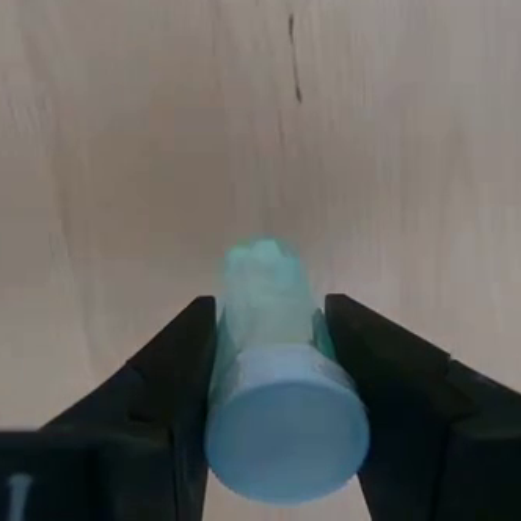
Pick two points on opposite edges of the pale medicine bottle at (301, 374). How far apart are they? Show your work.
Real span ≈ 2.2 cm
Edges: (216, 364), (352, 380)
Span in pixels = sqrt((352 - 216)^2 + (380 - 364)^2) = 137 px
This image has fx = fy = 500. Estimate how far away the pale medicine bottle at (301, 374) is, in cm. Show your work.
Depth = focal length * real span / span in pixels = 500 * 2.2 / 137 = 8.0 cm
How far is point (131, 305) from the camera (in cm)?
14.9
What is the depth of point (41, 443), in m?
0.03
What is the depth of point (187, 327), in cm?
8.8
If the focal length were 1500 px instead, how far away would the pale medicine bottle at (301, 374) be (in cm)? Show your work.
Depth = focal length * real span / span in pixels = 1500 * 2.2 / 137 = 24.1 cm
